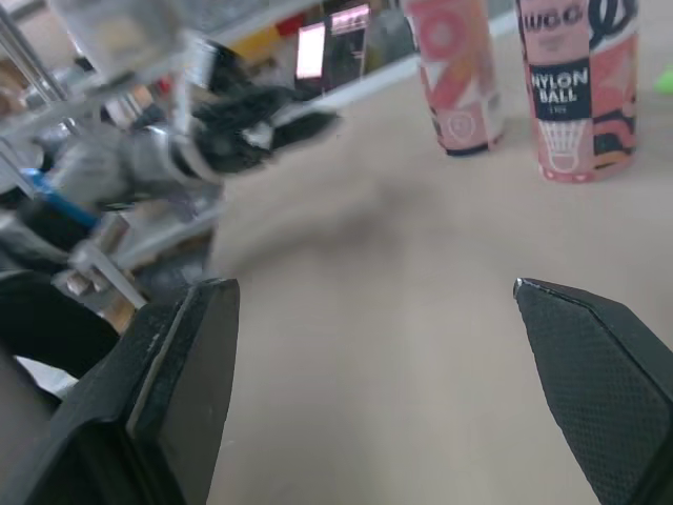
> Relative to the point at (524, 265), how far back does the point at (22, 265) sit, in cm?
9.3
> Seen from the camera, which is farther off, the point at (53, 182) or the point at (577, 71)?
point at (53, 182)
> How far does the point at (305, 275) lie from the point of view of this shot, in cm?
34.4
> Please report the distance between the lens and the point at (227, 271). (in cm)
39.6
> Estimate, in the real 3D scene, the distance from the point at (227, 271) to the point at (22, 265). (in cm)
17.2
